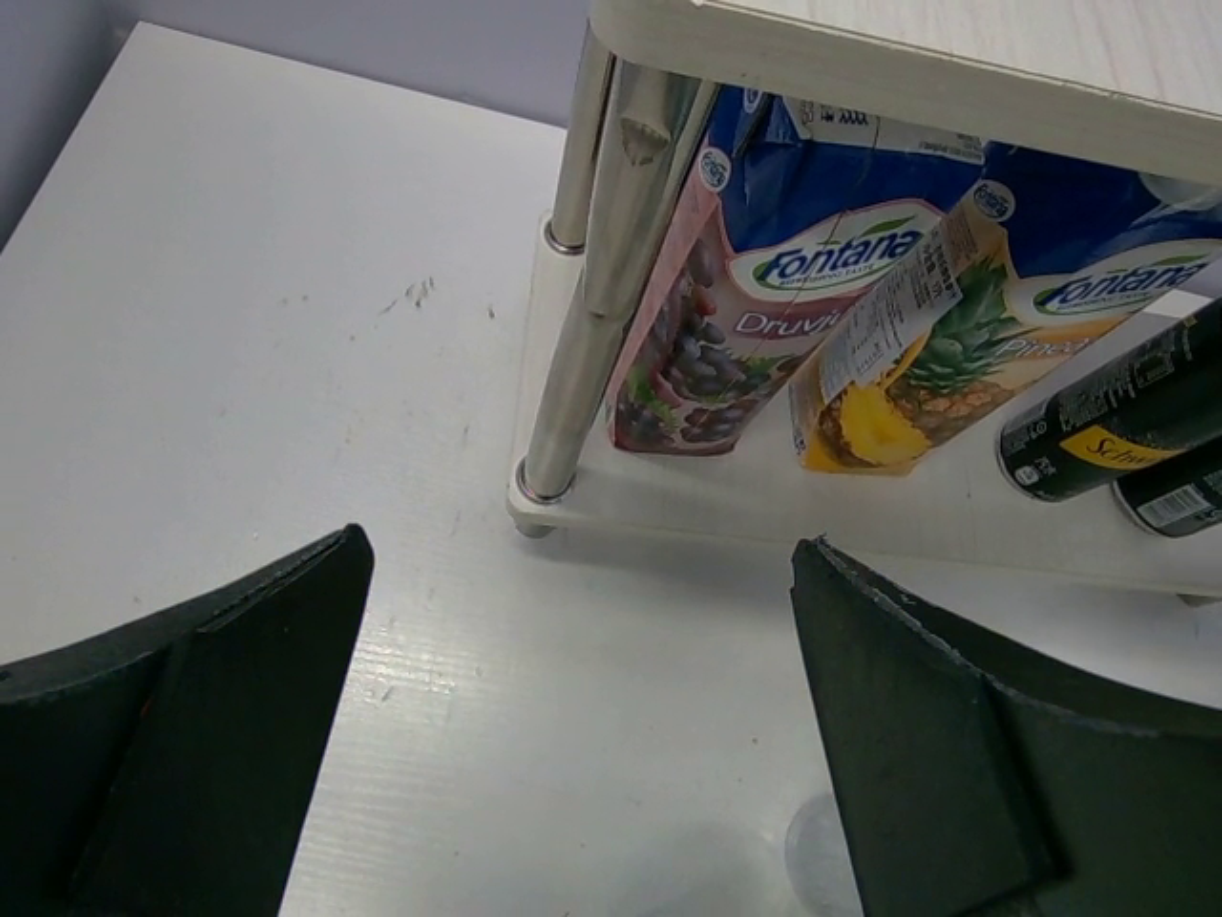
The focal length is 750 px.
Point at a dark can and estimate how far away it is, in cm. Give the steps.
Location: (1148, 405)
Edge pixels: (1101, 366), (1156, 462)
Span in the image = √((1156 - 1101)² + (462 - 366)²) = 111 px
Physical span ≈ 5.5 cm
Depth = focal length · physical span / span in the image = 750 · 5.5 / 111 = 37.2 cm
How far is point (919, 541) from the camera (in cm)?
41.9
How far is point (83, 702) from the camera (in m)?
0.070
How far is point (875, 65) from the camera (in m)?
0.143
